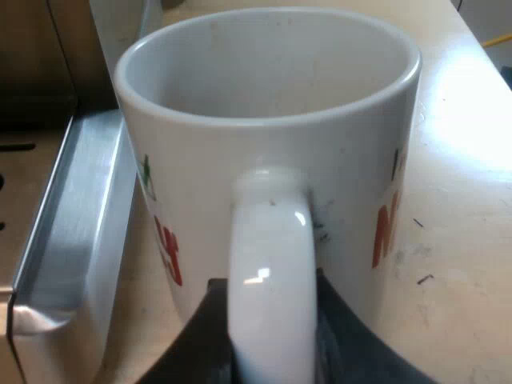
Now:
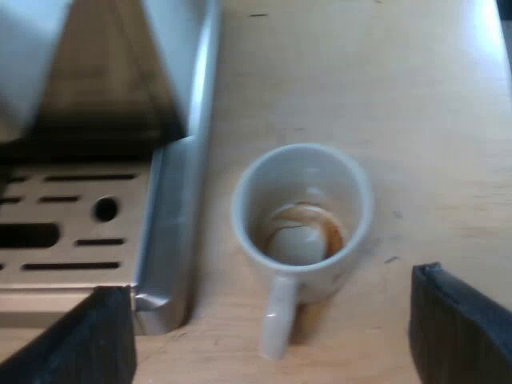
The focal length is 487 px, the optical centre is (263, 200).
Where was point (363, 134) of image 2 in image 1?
hidden
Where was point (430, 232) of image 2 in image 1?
[470, 243]
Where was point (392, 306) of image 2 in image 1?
[440, 343]
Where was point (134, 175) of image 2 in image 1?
[33, 145]
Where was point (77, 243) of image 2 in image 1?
out of view
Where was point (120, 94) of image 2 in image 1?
[23, 10]
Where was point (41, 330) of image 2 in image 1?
out of view
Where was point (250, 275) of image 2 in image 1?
hidden
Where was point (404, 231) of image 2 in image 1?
[433, 243]
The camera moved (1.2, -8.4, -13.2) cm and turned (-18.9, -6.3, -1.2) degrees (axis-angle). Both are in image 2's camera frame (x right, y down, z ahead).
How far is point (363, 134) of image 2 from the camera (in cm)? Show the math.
Same point in image 1: hidden, so can't triangulate
Estimated depth: about 41.8 cm
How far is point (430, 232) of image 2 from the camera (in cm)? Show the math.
Same point in image 1: (470, 243)
Lens distortion: small
Without the rotation = (470, 243) rotated by (18.9, 6.3, 1.2) degrees = (544, 83)
Parallax in y = 83 - 232 = -149 px
Pixels from centre = 83 - 200 = -117 px
Depth = (focal length * move down - pixels from centre * move ahead) / parallax = (487 * (-8.4) - (-117) * (-13.2)) / (-149) = (-4090.8 - 1544.4) / (-149) = -5635.2 / (-149) = 37.8 cm
